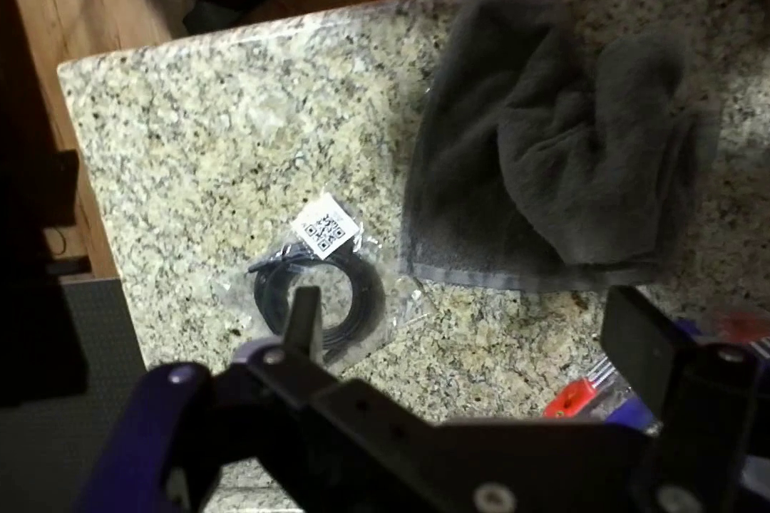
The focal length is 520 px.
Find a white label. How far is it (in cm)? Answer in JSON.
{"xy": [324, 227], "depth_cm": 53.8}
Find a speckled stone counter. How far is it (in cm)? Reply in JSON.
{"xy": [209, 164], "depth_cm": 55.3}
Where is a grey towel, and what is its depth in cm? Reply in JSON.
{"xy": [551, 157], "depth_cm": 41.5}
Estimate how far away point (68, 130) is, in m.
1.522
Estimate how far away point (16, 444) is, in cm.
186.0
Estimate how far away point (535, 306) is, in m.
0.548
